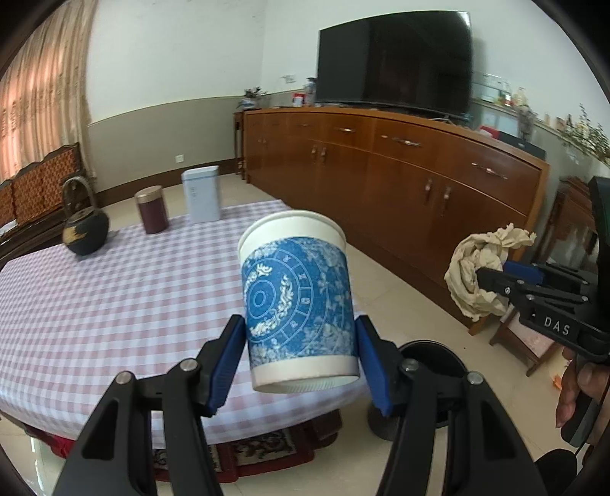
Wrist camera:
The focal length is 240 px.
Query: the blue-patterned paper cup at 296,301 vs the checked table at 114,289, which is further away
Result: The checked table
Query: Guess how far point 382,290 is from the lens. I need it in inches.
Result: 40.8 inches
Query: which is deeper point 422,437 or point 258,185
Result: Point 258,185
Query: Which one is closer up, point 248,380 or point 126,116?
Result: Point 248,380
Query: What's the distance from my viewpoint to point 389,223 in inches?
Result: 41.5 inches
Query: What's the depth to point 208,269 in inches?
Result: 14.9 inches
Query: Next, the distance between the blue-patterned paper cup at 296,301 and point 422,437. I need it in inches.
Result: 2.8 inches
